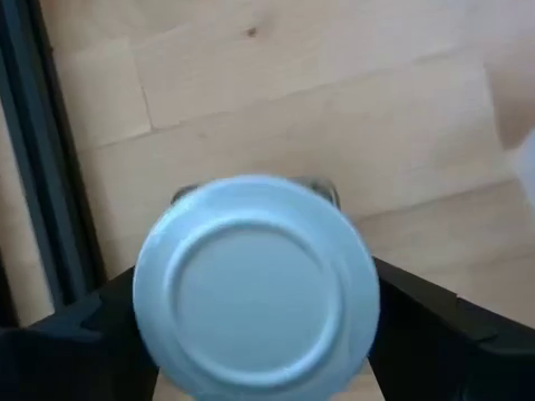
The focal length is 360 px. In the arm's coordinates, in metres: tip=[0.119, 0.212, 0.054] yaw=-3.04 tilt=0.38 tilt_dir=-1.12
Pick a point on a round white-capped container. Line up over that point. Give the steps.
Round white-capped container: at (255, 301)
Where the gripper would land: (251, 267)
Gap right in the image ≈ 0.003 m
Gap up in the image ≈ 0.001 m
Image right, in the arm's axes = (cos(yaw), sin(yaw)) = (cos(-3.04), sin(-3.04)) = (-0.995, -0.101)
Image up, in the arm's axes = (-sin(yaw), cos(yaw)) = (0.101, -0.995)
Move = gap right × image right + gap up × image up = 0.003 × (-0.995, -0.101) + 0.001 × (0.101, -0.995) = (-0.003, -0.001) m
New position = tip + move = (0.119, 0.212) + (-0.003, -0.001) = (0.116, 0.211) m
Distance to move = √((-0.003)² + (-0.001)²) = 0.003 m
Lined up already (within 0.02 m)? 0.003 < 0.02, so yes
